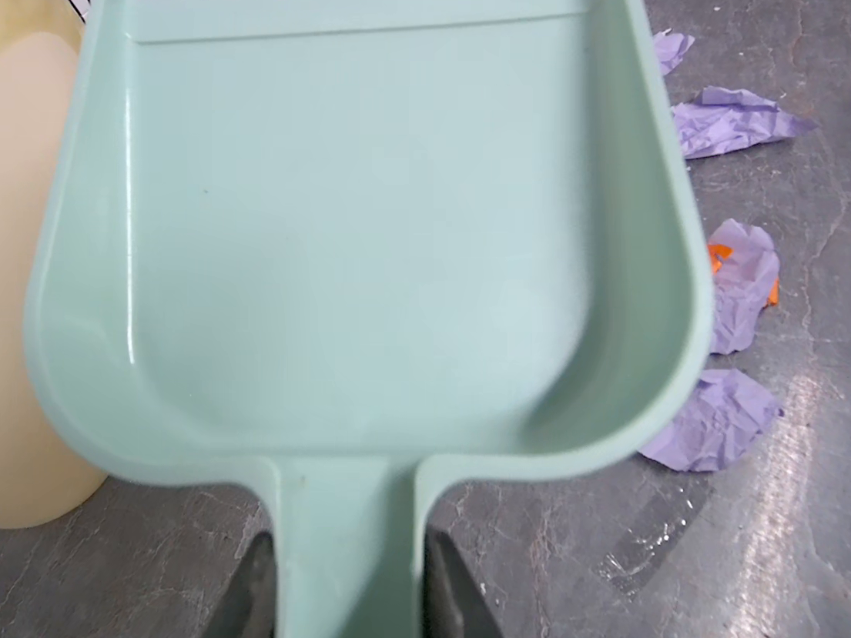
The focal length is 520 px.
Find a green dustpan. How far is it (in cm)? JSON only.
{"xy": [372, 292], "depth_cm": 13.0}
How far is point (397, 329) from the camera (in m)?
0.128
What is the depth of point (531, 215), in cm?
13.1
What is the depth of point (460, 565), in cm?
7.3
